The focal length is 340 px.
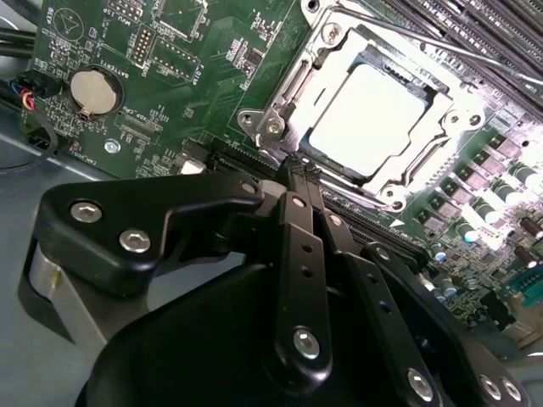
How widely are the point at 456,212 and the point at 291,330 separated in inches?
6.26

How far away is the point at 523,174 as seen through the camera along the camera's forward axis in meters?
0.17

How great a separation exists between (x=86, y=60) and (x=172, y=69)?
38 millimetres

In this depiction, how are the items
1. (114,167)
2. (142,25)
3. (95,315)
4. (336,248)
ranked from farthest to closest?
1. (114,167)
2. (142,25)
3. (336,248)
4. (95,315)

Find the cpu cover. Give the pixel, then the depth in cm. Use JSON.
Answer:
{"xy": [399, 181], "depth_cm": 17.5}

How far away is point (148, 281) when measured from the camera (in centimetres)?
7.2

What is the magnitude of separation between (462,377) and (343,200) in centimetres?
11.3

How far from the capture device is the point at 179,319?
64mm

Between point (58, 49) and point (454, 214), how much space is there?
21.4 centimetres

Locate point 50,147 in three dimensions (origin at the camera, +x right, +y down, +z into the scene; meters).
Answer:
(-0.100, -0.025, 0.152)

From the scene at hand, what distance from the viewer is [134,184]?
88 millimetres

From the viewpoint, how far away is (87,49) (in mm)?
146

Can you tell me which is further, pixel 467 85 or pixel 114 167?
pixel 114 167

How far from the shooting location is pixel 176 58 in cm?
14.8

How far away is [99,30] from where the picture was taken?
0.466ft

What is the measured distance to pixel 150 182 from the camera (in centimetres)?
9.1

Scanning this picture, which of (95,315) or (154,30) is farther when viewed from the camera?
(154,30)

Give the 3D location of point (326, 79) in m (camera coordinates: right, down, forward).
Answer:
(0.024, -0.053, 0.145)

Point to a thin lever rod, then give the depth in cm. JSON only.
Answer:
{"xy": [442, 44], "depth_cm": 14.2}
